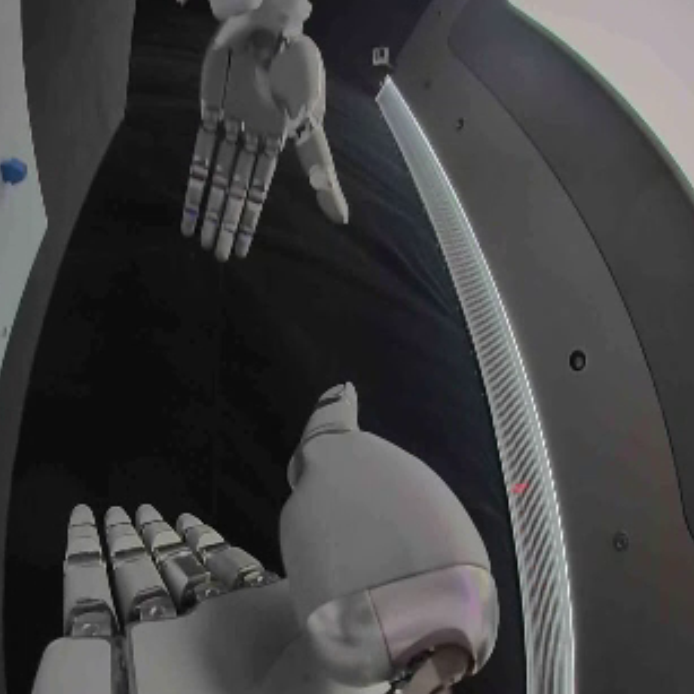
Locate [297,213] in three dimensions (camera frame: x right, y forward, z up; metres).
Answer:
(-0.165, 1.056, 0.387)

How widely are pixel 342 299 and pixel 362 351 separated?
0.154 meters

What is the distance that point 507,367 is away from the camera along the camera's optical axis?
4.186ft

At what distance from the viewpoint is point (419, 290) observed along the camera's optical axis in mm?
1288

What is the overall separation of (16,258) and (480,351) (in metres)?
1.524

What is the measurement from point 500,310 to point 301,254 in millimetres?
930

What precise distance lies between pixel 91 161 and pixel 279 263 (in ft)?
1.928

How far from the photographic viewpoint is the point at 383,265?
1206 mm

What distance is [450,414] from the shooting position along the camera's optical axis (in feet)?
3.635

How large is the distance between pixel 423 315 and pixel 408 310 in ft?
0.306

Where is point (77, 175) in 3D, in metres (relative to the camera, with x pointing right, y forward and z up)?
(-0.405, 0.335, 0.244)

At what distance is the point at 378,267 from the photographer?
118.3 cm

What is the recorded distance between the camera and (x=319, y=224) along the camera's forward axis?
3.596 feet

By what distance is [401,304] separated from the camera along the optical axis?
1.173 meters

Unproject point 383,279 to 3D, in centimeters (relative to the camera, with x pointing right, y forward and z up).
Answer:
(14.0, 116.8, 20.7)

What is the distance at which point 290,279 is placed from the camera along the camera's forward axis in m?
0.918

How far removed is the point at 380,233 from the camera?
1296 mm
